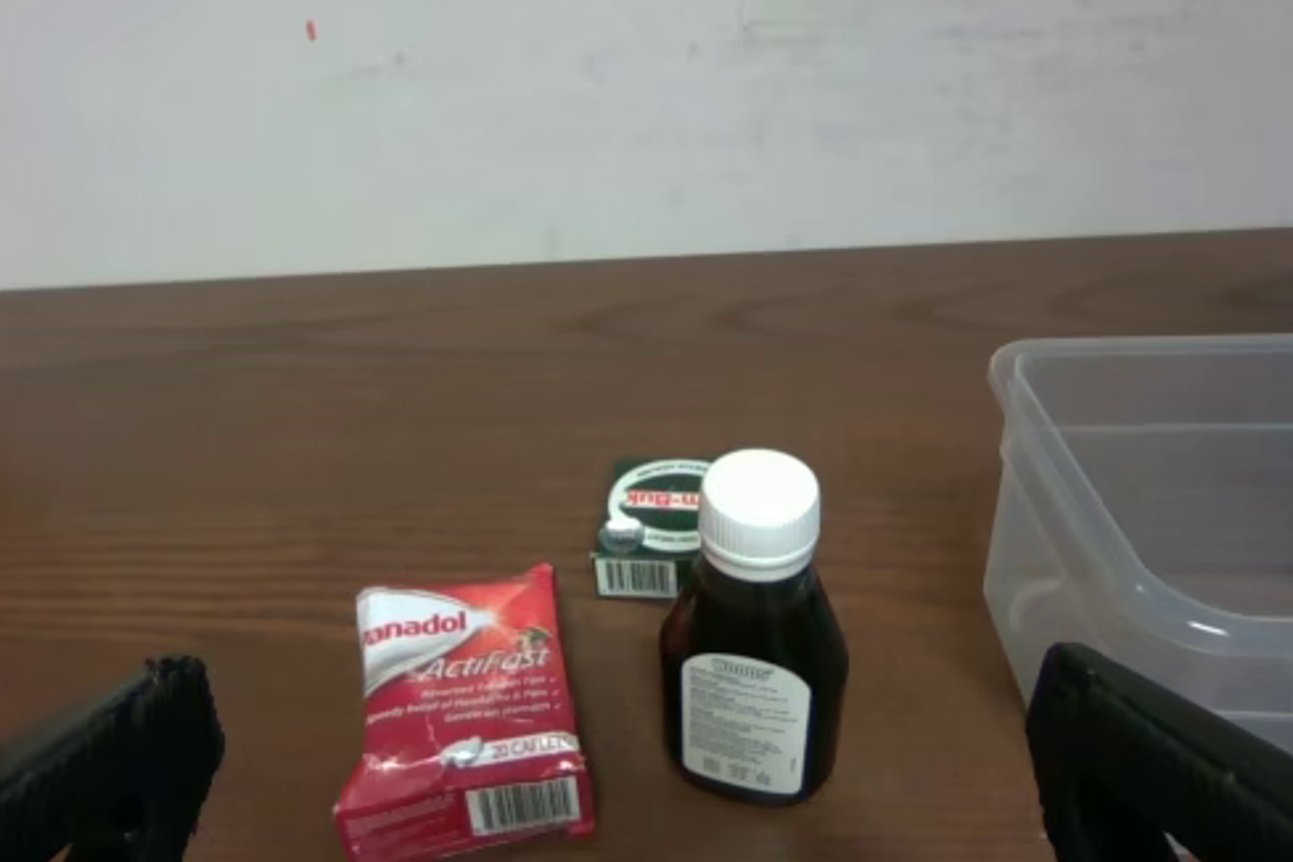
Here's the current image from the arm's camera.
Looking at the image, the small green box located at (643, 551) is positioned relative to the red Panadol pack in this vertical direction: up.
In this shot, the vertical image direction of the red Panadol pack with respect to the white cap located at (757, 485) is down.
To reach the horizontal middle of the picture, the container located at (1214, 546) must slide left.
Horizontal move in the image needed to bring the red Panadol pack to the white cap located at (757, 485): right.
Since the container located at (1214, 546) won't move, the small green box located at (643, 551) must go to the right in the image to meet it.
The way the red Panadol pack must go, vertically in the frame, to land at the container located at (1214, 546) is up.
the depth move for the white cap located at (757, 485) to reach the small green box located at (643, 551), relative to the camera, is farther
